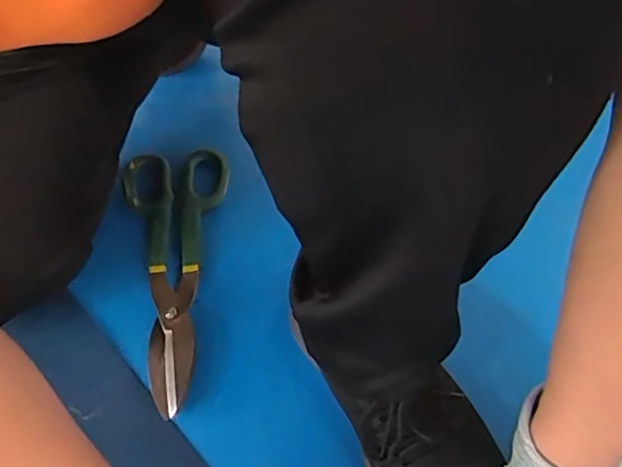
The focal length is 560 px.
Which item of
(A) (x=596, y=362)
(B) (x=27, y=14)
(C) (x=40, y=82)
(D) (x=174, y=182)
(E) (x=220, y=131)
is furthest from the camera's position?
(E) (x=220, y=131)

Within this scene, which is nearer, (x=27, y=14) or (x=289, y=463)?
(x=27, y=14)

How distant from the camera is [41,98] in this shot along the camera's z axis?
0.41 meters

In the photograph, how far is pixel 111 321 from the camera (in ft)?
1.74

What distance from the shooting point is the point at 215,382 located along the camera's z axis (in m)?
0.50

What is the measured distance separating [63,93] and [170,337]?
0.741 feet

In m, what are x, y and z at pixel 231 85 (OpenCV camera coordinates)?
(-0.105, -0.195, 0.735)

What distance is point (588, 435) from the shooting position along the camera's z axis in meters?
0.30

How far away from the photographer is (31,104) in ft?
1.35

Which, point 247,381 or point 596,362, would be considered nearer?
point 596,362

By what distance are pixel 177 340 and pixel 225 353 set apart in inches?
1.78

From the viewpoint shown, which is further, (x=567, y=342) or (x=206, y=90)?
(x=206, y=90)

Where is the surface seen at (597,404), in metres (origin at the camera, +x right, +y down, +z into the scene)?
(0.148, 0.088, 0.287)

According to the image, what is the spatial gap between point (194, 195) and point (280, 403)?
24.0 centimetres

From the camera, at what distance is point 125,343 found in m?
0.52

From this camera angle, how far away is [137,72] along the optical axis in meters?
0.48

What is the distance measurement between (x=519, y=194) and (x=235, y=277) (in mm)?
364

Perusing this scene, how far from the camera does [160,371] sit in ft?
1.61

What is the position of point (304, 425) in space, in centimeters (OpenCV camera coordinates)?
(-0.5, 16.7, 48.3)

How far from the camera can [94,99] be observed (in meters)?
0.43

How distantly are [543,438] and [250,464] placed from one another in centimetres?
24.5

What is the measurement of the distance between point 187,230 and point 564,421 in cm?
39.6

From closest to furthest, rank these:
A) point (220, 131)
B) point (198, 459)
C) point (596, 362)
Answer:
point (596, 362), point (198, 459), point (220, 131)
